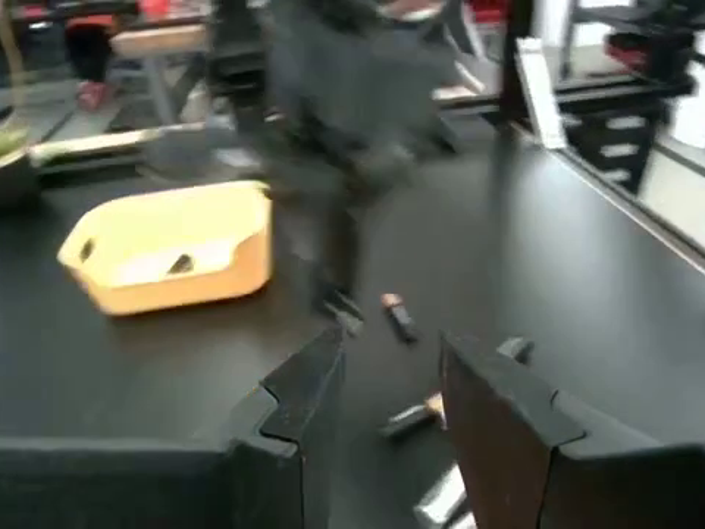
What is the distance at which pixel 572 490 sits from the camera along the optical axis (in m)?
0.053

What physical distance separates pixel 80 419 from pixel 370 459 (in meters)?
0.196

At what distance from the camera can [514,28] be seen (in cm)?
63.4

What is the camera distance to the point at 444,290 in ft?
1.252

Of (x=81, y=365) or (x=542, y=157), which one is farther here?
(x=542, y=157)

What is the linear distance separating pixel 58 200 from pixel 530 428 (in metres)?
0.715

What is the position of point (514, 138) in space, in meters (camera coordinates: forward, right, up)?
(0.634, 0.216, 0.167)

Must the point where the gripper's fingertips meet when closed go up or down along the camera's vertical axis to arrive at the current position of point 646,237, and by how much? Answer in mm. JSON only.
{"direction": "up", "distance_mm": 44}

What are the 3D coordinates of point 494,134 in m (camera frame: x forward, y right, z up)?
(0.652, 0.194, 0.178)

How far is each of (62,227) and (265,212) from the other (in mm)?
306

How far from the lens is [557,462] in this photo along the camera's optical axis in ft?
0.184

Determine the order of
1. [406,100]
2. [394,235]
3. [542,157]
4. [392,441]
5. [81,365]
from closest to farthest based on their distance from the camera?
[406,100] < [392,441] < [81,365] < [394,235] < [542,157]

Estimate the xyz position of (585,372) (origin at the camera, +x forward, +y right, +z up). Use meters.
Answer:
(0.296, 0.146, -0.068)

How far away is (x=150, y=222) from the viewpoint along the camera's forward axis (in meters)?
0.470

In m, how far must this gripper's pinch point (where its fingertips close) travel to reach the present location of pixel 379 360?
0.221

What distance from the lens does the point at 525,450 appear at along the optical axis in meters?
0.064

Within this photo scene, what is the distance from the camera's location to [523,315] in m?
0.346

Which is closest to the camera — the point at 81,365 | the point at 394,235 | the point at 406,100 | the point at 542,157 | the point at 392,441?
the point at 406,100

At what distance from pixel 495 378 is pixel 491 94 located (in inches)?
28.89

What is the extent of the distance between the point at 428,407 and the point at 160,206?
33.1 centimetres

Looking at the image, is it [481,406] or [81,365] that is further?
[81,365]

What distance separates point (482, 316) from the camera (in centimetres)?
35.0

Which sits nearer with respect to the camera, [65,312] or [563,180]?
[65,312]

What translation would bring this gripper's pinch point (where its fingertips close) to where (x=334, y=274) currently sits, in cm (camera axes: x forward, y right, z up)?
(14.9, -2.0, 1.6)

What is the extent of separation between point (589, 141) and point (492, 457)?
2.610 feet

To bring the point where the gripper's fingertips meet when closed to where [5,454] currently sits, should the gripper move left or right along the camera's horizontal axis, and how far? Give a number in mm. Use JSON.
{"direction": "left", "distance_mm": 37}

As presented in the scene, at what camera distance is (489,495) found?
0.077m
